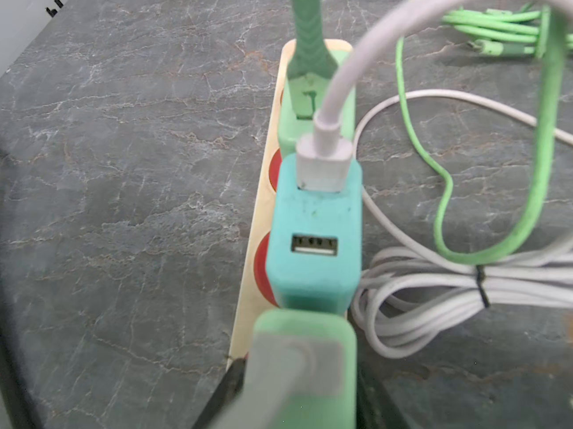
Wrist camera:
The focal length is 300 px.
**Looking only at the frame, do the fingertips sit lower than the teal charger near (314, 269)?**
Yes.

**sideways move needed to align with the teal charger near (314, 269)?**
3mm to the right.

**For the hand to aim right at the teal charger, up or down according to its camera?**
Up.

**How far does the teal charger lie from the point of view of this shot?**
75mm.

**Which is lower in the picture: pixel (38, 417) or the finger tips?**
Pixel (38, 417).

